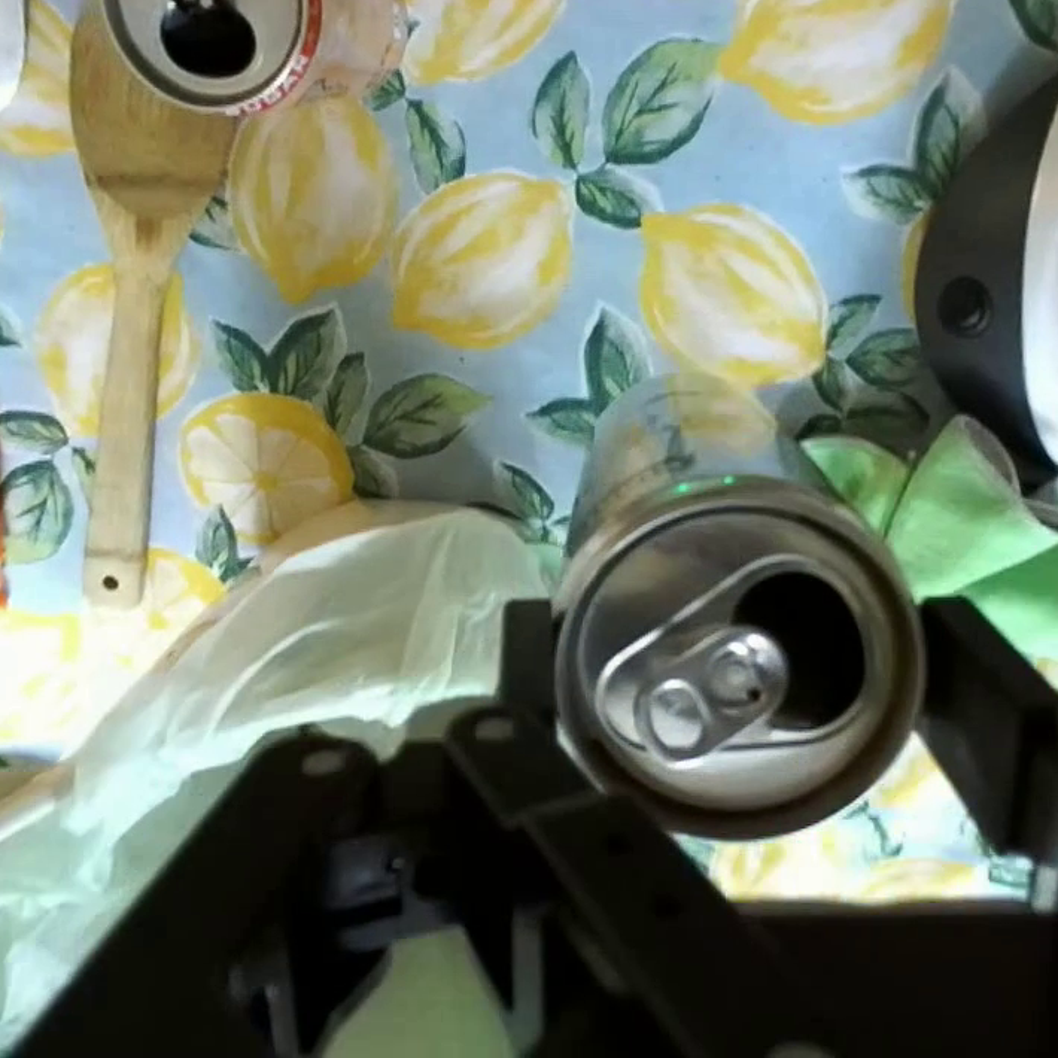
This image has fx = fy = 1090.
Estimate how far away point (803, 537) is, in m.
0.158
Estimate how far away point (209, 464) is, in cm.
49.9
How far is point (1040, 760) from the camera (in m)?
0.127
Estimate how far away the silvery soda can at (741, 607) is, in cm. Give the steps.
Real size ≈ 5.2 cm
Edges: (559, 600), (916, 615)
Apparent size = √((916 − 559)² + (615 − 600)²) = 357 px
Distance = focal length × real size ÷ apparent size = 1090 × 5.2 ÷ 357 = 15.9 cm
